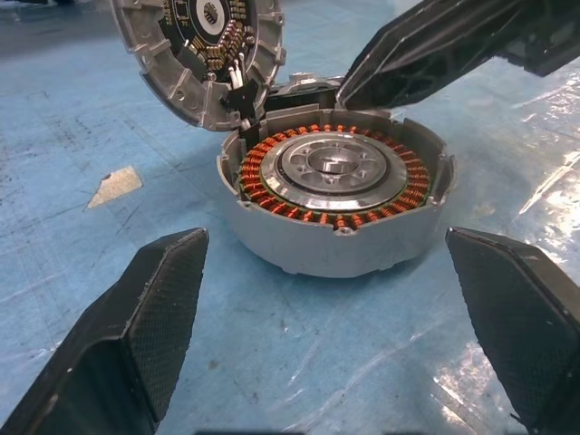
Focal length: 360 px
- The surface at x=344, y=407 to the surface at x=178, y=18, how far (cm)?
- Roughly 14.2 centimeters.
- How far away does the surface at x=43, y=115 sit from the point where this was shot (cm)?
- Roughly 24.7 centimeters.
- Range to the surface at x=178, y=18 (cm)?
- Roughly 12.9 centimeters.
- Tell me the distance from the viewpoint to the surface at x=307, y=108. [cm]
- Roughly 17.7 centimeters.
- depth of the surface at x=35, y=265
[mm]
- Roughly 144 millimeters.
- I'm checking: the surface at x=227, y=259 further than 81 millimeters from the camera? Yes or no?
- Yes.
